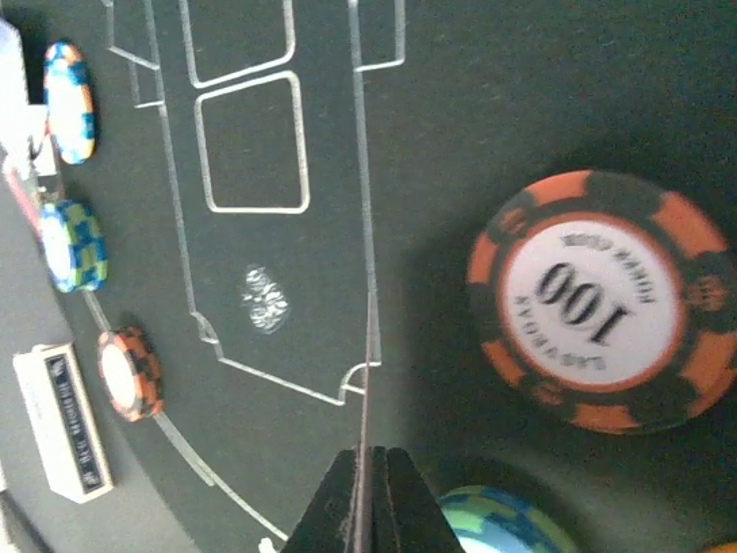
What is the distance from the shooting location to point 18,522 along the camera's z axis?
58.7cm

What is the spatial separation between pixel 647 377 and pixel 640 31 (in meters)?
0.049

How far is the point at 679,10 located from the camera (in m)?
0.071

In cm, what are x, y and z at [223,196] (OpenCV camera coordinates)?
(-4.2, -2.3, 15.5)

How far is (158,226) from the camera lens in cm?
18.7

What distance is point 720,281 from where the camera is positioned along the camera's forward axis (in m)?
0.068

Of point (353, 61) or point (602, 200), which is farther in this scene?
point (353, 61)

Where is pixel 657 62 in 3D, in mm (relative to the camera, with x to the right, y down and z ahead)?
(40, -29, 74)

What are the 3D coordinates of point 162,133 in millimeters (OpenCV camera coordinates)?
(-67, -47, 172)

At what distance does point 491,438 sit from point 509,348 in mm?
24

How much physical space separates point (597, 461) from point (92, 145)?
20.4cm

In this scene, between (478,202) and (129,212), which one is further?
(129,212)

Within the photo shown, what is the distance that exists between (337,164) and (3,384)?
0.501 m

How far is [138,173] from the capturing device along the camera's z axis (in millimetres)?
189

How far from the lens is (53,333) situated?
318 millimetres

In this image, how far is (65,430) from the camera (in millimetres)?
290

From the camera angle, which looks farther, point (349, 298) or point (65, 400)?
point (65, 400)

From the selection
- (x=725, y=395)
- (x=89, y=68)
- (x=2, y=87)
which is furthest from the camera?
(x=2, y=87)

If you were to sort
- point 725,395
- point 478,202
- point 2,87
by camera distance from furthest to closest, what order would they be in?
point 2,87 > point 478,202 > point 725,395

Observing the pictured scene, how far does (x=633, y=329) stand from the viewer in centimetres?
7.7

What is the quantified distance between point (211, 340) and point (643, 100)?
0.144 metres

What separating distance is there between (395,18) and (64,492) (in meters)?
0.336

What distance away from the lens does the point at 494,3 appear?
88 millimetres
